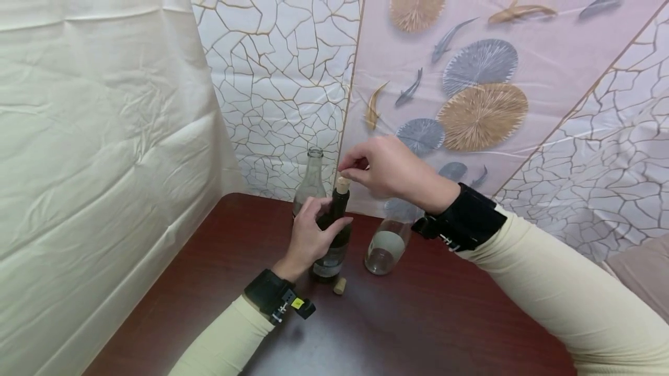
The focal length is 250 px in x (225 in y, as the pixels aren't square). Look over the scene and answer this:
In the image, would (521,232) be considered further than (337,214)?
No

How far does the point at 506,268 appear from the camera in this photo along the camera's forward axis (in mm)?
255

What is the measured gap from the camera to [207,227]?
2.251 ft

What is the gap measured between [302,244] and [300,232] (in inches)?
0.87

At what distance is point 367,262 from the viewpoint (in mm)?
637

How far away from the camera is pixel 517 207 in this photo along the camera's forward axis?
2.059 ft

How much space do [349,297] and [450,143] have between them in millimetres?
430

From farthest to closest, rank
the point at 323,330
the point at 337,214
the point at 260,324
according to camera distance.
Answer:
1. the point at 323,330
2. the point at 337,214
3. the point at 260,324

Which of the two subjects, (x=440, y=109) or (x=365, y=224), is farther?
(x=365, y=224)

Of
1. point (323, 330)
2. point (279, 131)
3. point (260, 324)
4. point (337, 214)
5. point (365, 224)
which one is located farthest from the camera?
point (365, 224)

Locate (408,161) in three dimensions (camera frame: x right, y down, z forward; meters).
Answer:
(0.093, -0.034, 0.293)

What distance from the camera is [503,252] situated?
251mm

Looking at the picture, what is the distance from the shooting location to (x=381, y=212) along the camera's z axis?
733 millimetres

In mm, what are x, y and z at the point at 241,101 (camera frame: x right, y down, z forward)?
(-181, -198, 524)

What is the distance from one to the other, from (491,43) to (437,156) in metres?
0.240

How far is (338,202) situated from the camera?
0.433 m

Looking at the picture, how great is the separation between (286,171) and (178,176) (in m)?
0.252

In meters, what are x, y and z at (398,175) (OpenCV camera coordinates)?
(0.079, -0.015, 0.289)

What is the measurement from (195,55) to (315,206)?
1.248ft

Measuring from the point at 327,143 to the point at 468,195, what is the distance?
0.389 m

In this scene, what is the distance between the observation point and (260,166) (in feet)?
2.223

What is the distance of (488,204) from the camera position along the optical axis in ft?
0.845

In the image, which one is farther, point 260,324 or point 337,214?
point 337,214
